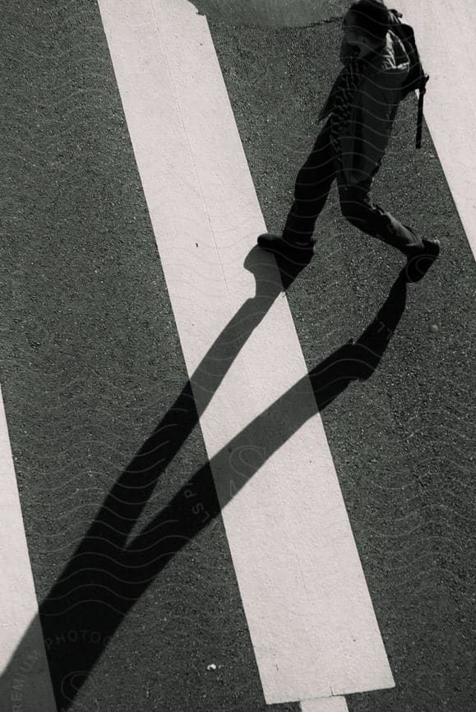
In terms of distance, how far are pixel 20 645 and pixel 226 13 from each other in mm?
4130

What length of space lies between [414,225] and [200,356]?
58.6 inches

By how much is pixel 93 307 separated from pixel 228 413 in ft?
3.09

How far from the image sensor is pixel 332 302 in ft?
25.5

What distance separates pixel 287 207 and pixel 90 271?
3.81ft

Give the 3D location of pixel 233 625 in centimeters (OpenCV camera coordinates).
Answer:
(-2, 126, 675)

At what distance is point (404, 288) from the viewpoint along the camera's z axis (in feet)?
25.8

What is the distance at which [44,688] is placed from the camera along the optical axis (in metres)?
6.53

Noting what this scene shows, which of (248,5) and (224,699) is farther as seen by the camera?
(248,5)

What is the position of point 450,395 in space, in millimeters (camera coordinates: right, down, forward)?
(1121, 210, 7513)

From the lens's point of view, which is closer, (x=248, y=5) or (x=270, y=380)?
(x=270, y=380)

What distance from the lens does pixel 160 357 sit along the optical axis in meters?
7.49

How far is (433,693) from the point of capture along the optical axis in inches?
262

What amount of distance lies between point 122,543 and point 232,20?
137 inches

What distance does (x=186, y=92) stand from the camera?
8.41 m

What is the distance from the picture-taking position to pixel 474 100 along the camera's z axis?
8.55 meters

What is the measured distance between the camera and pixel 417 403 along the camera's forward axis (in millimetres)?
7482

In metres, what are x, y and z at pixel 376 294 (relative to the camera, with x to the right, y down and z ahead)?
(0.76, -0.33, 7.83)

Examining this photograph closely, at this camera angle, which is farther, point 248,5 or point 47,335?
point 248,5

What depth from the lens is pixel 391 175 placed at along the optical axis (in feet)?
26.9

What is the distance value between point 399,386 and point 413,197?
1.23 metres
